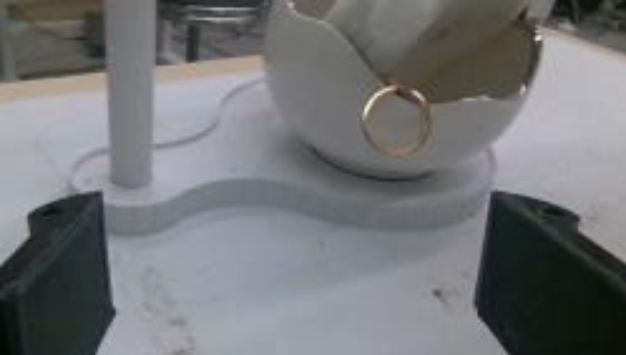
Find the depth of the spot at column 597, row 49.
66.8 centimeters
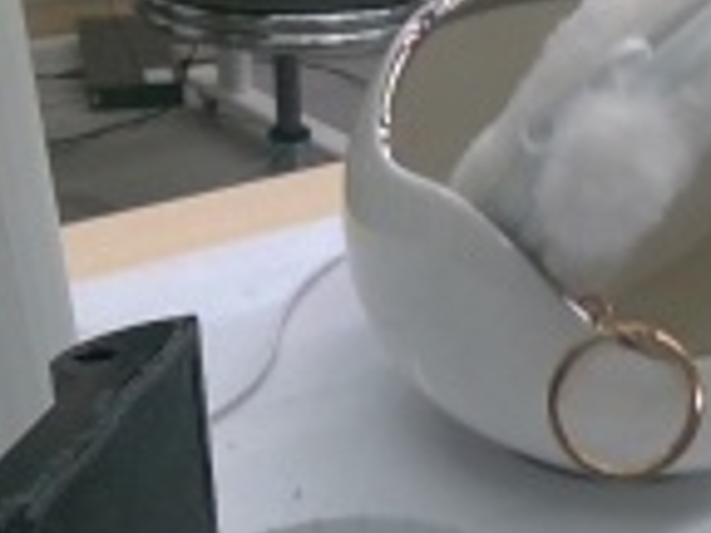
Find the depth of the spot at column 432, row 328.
22.7 centimeters
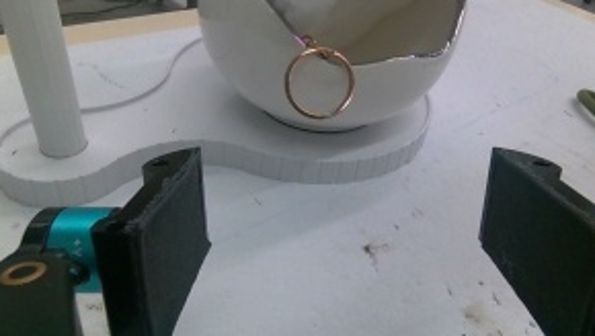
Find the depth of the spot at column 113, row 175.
21.1 centimeters
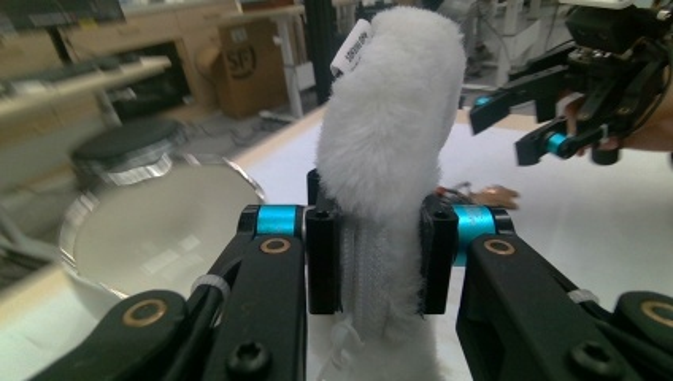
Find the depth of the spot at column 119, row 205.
25.1 centimeters
